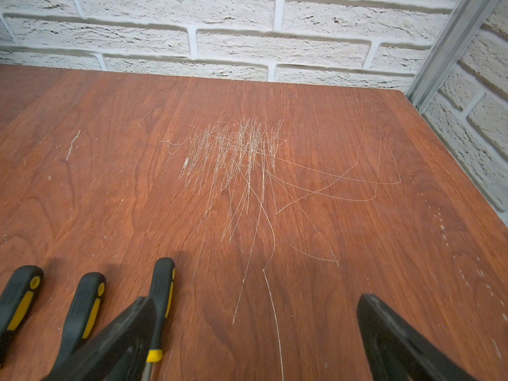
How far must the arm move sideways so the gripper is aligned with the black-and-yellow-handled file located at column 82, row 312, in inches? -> Around 4.4 inches left.
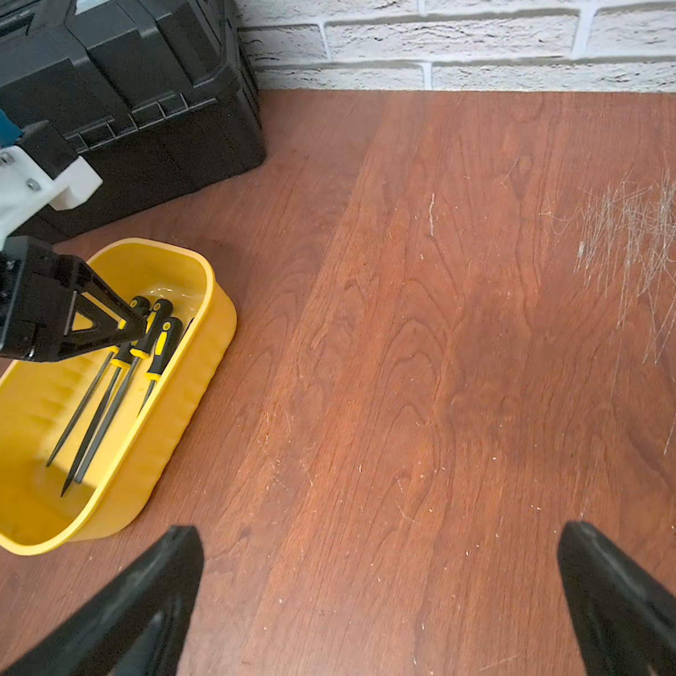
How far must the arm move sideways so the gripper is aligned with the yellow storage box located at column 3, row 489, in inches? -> Around 12.9 inches left.
